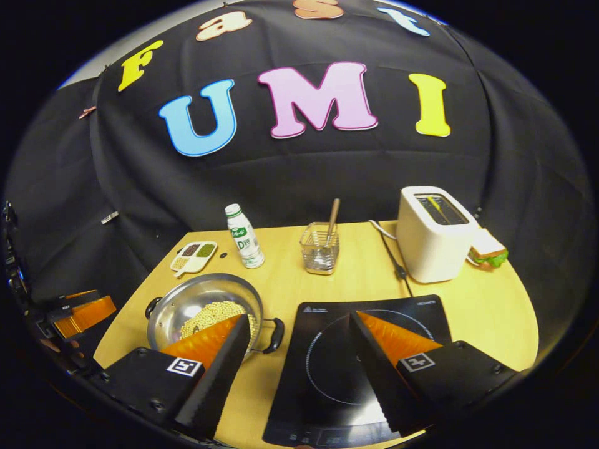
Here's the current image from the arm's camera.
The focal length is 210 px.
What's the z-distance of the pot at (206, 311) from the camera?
0.390 meters

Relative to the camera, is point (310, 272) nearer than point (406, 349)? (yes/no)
no

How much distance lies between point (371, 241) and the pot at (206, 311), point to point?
0.500 meters

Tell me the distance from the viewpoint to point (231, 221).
0.474 meters

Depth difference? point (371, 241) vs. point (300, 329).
0.264 meters

